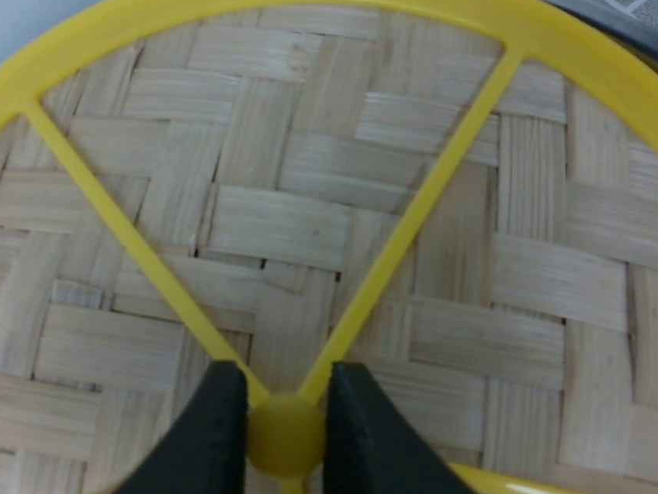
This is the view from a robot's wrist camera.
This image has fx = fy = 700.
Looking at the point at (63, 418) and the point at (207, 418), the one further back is the point at (63, 418).
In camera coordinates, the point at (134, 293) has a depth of 136mm.
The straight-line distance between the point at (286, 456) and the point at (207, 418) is 16mm.
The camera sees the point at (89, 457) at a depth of 127mm.
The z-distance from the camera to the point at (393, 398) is 120mm.
